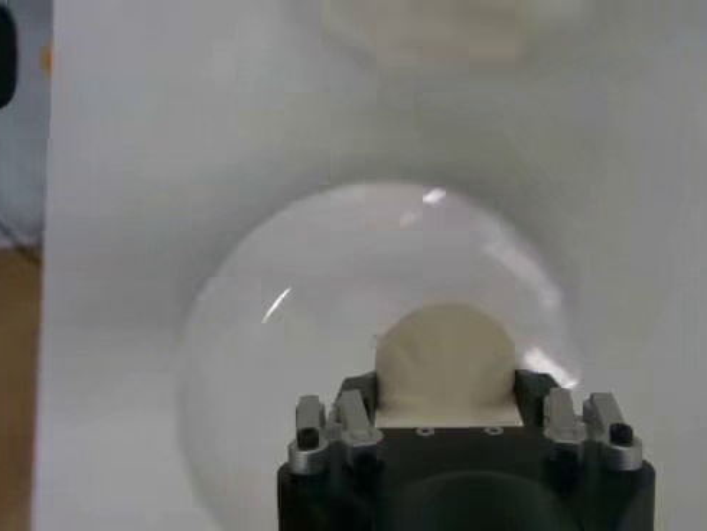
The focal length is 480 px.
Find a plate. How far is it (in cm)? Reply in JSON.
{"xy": [271, 348], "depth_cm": 36.0}
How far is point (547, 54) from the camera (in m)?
0.424
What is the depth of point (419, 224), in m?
0.378
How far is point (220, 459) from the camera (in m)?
0.345
